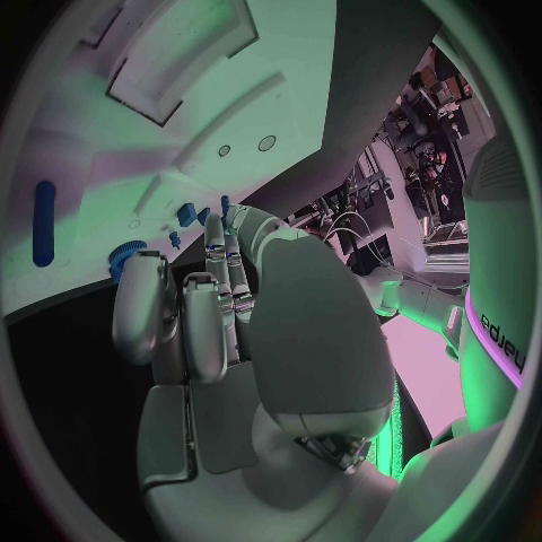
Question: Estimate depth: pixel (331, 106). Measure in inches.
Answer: around 5.3 inches

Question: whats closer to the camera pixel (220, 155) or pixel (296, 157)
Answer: pixel (220, 155)

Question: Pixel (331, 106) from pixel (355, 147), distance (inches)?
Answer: around 7.6 inches

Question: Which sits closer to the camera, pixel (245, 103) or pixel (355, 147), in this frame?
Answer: pixel (245, 103)

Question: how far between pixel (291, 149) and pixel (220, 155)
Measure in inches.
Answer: around 4.4 inches

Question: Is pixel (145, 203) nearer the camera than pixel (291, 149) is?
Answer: yes

